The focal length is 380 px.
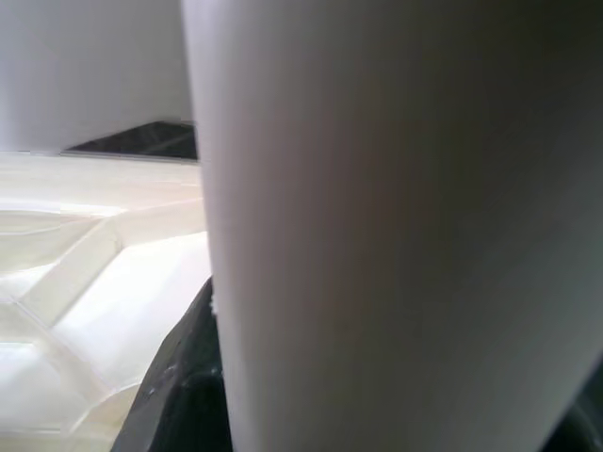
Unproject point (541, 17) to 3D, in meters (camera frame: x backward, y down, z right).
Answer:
(-0.057, -0.030, 0.036)

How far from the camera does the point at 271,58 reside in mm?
63

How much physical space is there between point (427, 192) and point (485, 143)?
0.012m

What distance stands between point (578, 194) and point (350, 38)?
4.8 centimetres

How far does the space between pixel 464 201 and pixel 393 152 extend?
1.5cm

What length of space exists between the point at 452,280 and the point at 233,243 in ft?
0.139

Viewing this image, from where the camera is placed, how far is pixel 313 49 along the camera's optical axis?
0.063 meters

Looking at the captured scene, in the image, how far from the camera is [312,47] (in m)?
0.063

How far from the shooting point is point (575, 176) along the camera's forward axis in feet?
0.213

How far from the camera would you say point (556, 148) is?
0.064 meters

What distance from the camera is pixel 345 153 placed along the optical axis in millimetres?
66

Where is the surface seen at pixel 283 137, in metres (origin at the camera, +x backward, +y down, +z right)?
(-0.068, -0.015, -0.003)

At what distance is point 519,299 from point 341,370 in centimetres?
3.6

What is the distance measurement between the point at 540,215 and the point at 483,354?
29 millimetres

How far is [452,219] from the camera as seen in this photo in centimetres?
6.6

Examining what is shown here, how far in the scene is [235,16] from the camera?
2.41 inches

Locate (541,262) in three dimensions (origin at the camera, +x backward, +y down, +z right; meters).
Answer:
(-0.069, 0.008, 0.043)

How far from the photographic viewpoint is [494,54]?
0.059 metres
